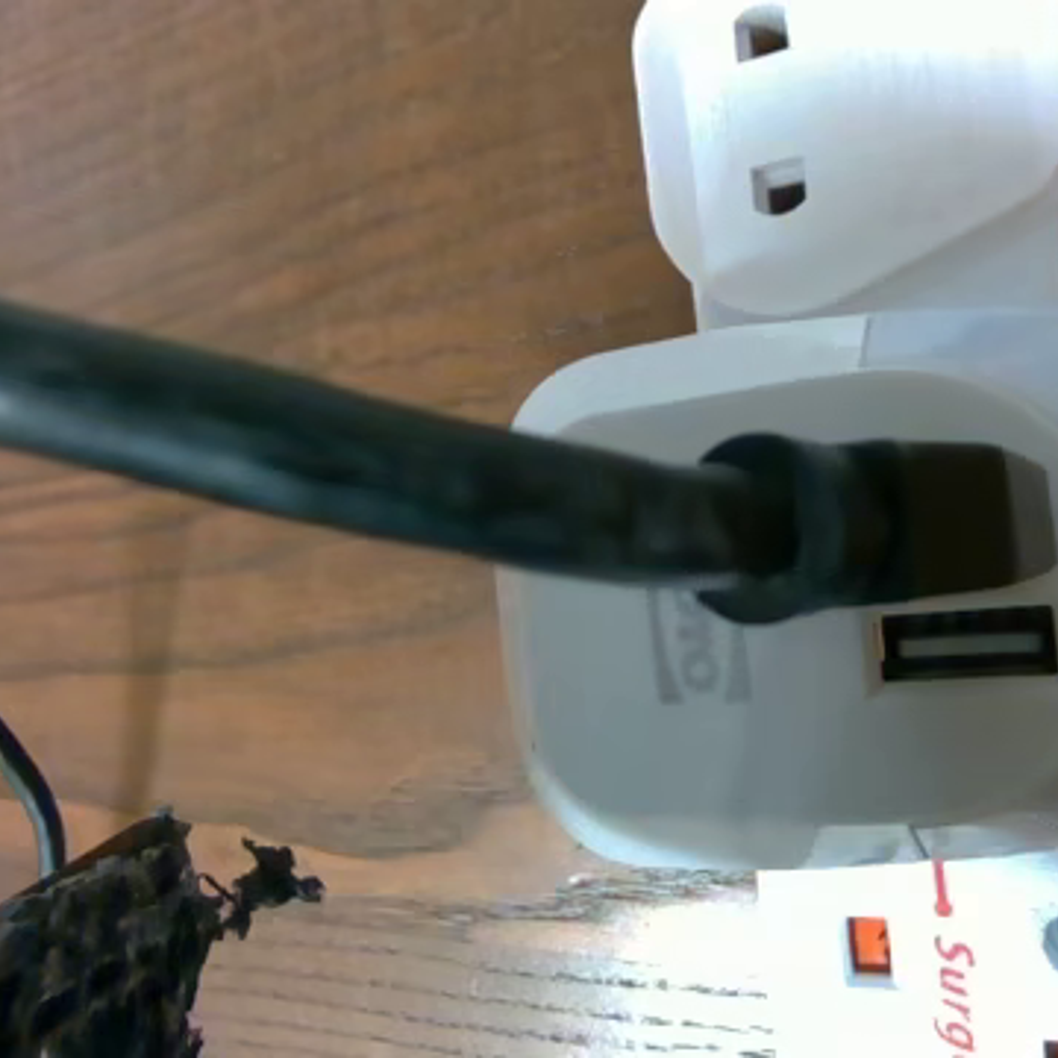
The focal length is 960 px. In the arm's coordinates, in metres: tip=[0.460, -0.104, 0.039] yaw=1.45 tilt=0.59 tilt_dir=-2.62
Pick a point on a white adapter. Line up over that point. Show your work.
White adapter: at (1038, 715)
Spot straight below the gripper: (638, 874)
Gap right in the picture ≈ 0.037 m
Gap up in the picture ≈ 0.020 m
Picture right, in the arm's axes = (cos(yaw), sin(yaw)) = (cos(1.45), sin(1.45)) = (0.121, 0.993)
Picture up, in the arm's axes = (-sin(yaw), cos(yaw)) = (-0.993, 0.121)
Move = gap right × picture right + gap up × picture up = 0.037 × (0.121, 0.993) + 0.020 × (-0.993, 0.121) = (-0.015, 0.039) m
Target = tip + move = (0.460, -0.104) + (-0.015, 0.039) = (0.445, -0.065) m
Length of the move = √((-0.015)² + 0.039²) = 0.042 m
Lined up already (within 0.02 m)? 0.042 ≥ 0.02, so no
